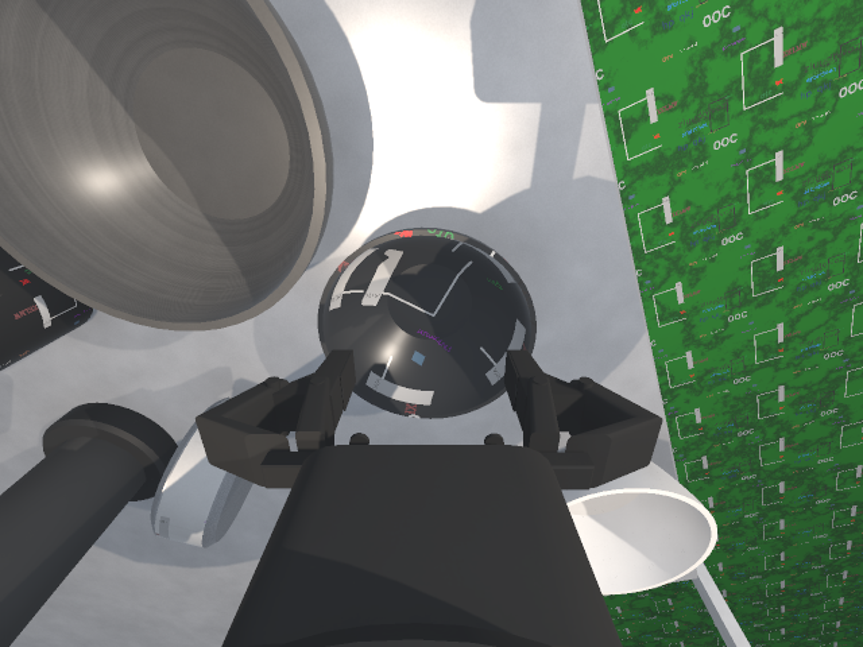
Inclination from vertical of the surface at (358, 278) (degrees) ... 37
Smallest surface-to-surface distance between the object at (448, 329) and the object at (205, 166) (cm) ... 1.1
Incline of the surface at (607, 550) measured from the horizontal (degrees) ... 70
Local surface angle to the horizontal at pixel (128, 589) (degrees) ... 0
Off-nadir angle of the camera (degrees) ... 29
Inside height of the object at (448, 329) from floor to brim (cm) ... 3.8
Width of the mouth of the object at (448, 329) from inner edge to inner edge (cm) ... 10.2
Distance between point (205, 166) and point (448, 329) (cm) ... 15.4
